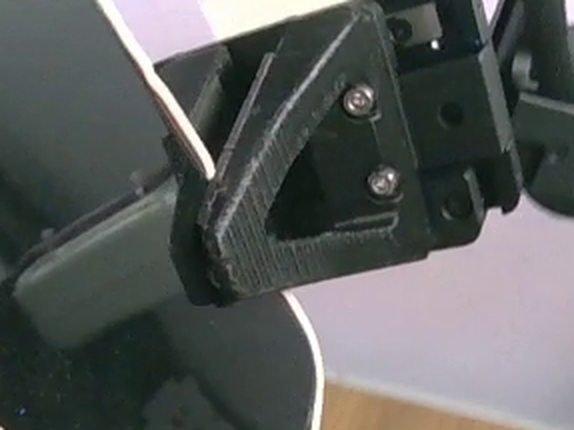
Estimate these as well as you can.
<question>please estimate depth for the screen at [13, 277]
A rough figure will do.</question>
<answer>10 centimeters.</answer>
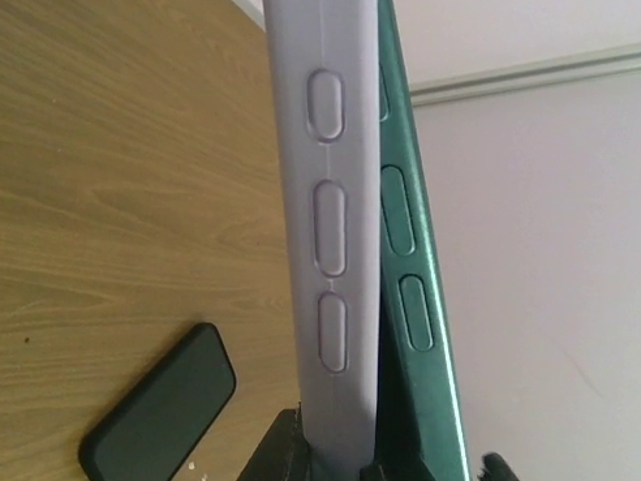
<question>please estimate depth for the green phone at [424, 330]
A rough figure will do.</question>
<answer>8 centimeters.</answer>
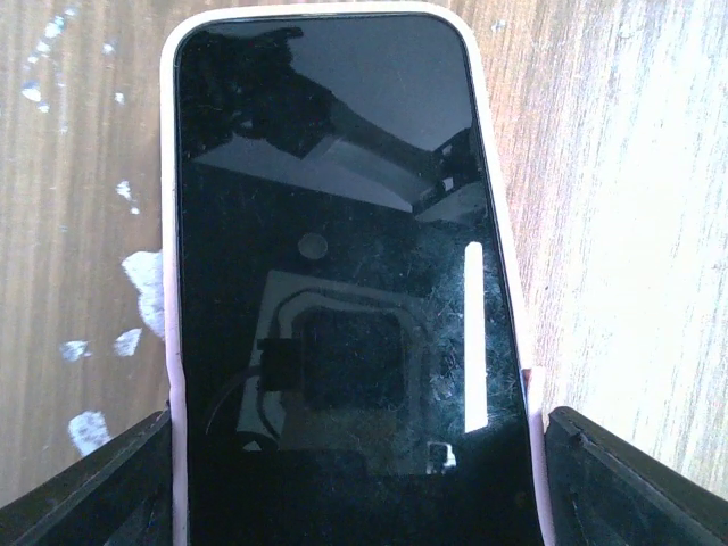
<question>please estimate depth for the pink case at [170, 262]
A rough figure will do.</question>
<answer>10 centimeters.</answer>
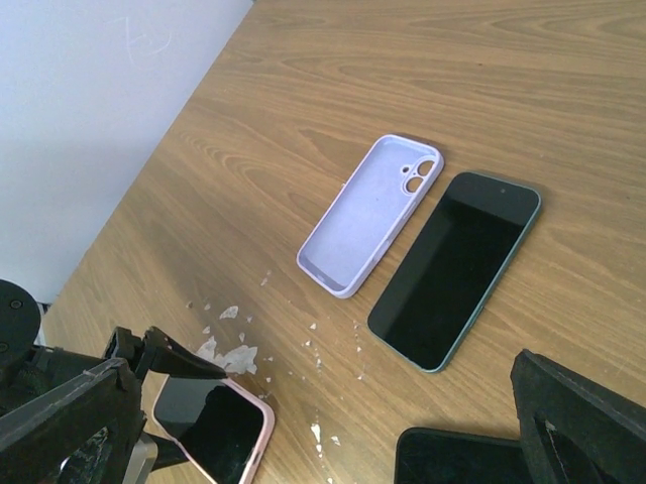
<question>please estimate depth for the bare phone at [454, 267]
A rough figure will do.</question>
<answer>28 centimeters.</answer>
